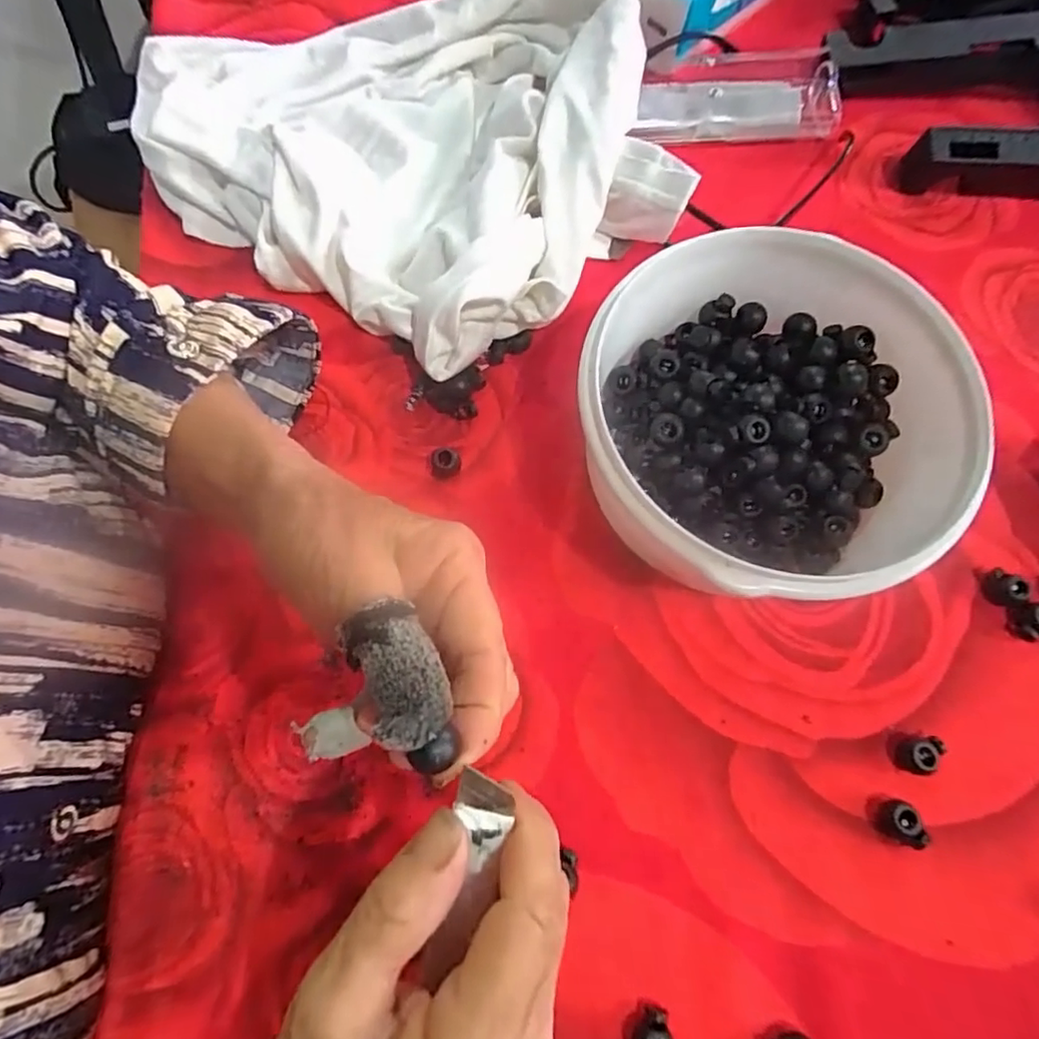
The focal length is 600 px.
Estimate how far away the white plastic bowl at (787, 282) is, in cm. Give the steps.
Edges: (578, 414), (993, 414)
True size ≈ 18.9 cm
Size in pixels = 993 - 578 = 415 px
Distance = focal length · true size / size in pixels = 600 · 18.9 / 415 = 27.3 cm
